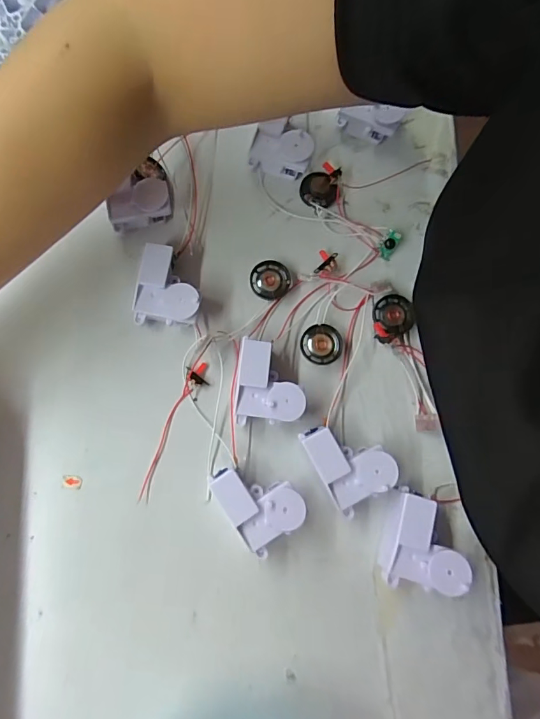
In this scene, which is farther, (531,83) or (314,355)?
(314,355)

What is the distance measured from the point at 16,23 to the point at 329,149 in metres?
0.25

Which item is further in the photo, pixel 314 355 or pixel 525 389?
pixel 314 355

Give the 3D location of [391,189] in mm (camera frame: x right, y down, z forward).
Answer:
(80, -119, 311)

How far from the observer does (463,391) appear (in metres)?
0.29

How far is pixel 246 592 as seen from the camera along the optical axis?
0.885ft

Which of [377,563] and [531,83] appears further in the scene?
[377,563]

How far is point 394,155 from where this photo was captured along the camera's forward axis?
1.038 feet

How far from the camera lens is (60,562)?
0.832 ft

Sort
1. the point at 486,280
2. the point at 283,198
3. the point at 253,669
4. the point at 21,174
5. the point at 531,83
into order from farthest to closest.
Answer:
1. the point at 283,198
2. the point at 253,669
3. the point at 486,280
4. the point at 21,174
5. the point at 531,83

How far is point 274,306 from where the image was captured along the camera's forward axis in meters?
0.29

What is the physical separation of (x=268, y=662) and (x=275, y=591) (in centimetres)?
3.7

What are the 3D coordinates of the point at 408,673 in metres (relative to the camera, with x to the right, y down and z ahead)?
(0.074, 0.177, 0.277)

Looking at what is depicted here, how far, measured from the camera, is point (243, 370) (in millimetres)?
261

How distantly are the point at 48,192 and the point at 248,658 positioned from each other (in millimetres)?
279

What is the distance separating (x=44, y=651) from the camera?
0.812 feet

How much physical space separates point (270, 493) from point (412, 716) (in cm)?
14.8

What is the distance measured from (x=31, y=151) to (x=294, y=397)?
188 mm

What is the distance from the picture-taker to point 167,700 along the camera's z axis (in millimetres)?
253

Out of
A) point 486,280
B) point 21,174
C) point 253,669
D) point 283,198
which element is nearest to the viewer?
point 21,174

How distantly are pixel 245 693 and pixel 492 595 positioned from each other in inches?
6.05

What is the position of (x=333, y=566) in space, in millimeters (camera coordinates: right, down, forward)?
(34, 122, 279)

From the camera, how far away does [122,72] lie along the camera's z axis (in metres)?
0.17
